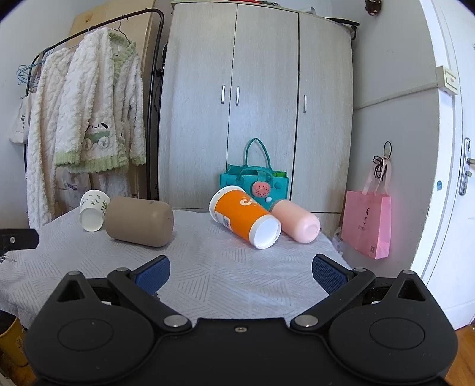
[request] Does the orange paper cup located at x=233, y=208 measure wider than 5 centimeters across?
[reply] Yep
[request] How far is the orange paper cup located at x=233, y=208 from where the picture was taken?
[reply] 39.6 centimeters
[request] In this picture, how far from the camera is the white leaf-print cup located at x=94, y=201?
[reply] 36.8 centimeters
